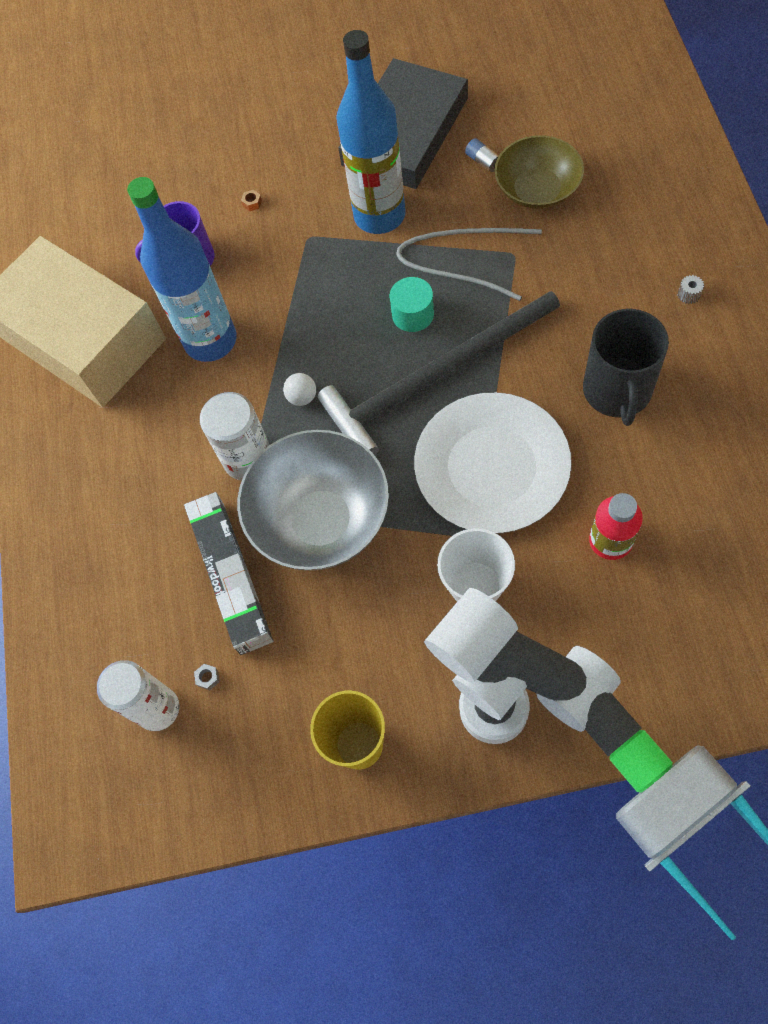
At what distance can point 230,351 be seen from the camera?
1327 mm

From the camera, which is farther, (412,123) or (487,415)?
(412,123)

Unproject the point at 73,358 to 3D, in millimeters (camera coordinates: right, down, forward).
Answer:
(-400, -198, 1239)

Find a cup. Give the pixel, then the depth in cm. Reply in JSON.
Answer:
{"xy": [348, 730], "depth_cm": 110.6}

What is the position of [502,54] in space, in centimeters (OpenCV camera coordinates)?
(18.5, -71.2, 149.6)

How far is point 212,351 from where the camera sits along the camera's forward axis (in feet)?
4.276

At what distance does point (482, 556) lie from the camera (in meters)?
1.155

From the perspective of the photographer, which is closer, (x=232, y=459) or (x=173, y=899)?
(x=232, y=459)

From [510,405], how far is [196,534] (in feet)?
1.412

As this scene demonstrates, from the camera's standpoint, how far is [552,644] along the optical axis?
112.8cm

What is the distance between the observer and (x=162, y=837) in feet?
3.549

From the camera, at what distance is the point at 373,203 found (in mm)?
1324

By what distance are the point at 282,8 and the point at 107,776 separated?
4.051ft

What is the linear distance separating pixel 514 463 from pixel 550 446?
50 millimetres

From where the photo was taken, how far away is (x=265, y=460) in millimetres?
1193

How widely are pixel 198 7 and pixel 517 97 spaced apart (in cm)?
56.9

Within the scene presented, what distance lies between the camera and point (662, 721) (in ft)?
3.552
